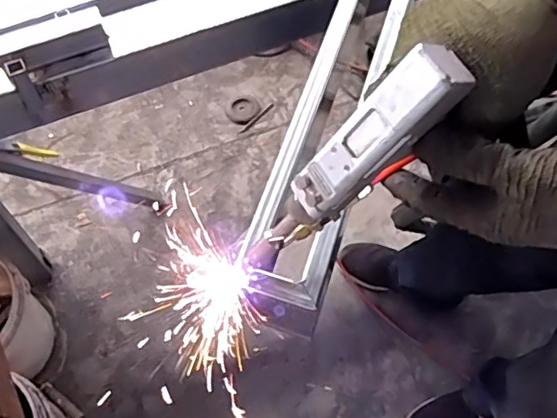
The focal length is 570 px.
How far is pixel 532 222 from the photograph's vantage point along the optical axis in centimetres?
34.5

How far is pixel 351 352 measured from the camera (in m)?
1.286

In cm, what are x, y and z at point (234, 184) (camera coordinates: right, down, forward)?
(-11.6, -6.4, 149.3)

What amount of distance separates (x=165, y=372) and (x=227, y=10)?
2.692 feet

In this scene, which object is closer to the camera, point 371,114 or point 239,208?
point 371,114

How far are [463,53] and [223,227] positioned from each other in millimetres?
1116

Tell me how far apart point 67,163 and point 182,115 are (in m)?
0.340

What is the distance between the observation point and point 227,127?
1.586m

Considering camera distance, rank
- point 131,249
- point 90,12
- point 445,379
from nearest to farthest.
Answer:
point 90,12, point 445,379, point 131,249

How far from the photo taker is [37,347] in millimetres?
1274

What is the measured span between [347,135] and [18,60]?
1.592 feet

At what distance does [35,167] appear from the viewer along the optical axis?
3.807 feet

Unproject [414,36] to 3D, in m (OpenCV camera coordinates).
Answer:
(0.089, -0.113, 0.377)

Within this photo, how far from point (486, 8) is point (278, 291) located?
0.266 metres

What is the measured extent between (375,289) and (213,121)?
0.642 m

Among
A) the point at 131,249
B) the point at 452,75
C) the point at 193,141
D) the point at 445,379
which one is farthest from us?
the point at 193,141

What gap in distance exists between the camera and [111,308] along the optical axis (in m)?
1.343

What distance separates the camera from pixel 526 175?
33.6cm

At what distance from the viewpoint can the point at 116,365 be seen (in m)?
1.270

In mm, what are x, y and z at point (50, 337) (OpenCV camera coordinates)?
(-521, 293, 1302)

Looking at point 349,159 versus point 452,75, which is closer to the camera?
point 452,75

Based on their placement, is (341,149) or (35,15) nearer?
(341,149)

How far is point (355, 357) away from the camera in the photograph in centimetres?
128.1
